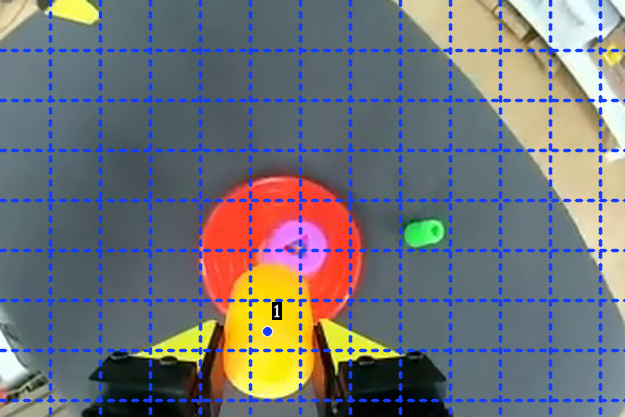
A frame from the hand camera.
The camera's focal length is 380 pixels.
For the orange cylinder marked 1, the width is 1.0 inches.
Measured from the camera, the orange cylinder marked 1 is 4.0 inches away.
